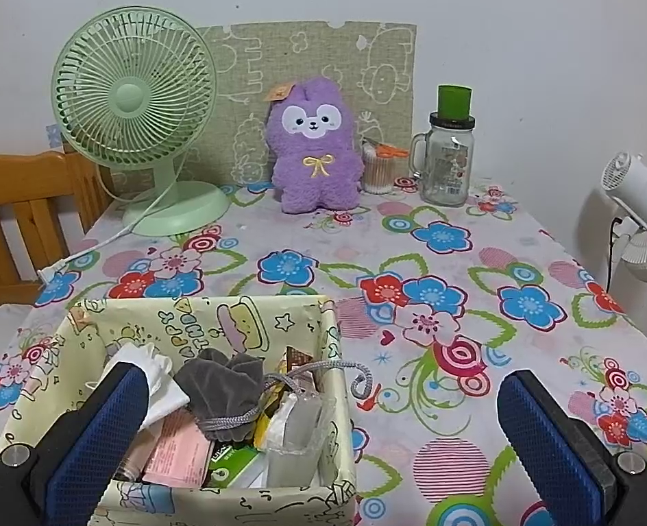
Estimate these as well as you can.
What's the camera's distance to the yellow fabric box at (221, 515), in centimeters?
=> 16.9 centimeters
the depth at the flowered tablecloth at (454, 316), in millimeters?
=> 419 millimeters
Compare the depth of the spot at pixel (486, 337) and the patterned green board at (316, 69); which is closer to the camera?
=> the spot at pixel (486, 337)
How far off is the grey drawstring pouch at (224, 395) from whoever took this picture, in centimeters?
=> 23.3 centimeters
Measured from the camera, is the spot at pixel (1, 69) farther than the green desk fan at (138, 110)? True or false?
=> true
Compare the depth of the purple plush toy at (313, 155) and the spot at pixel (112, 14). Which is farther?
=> the purple plush toy at (313, 155)
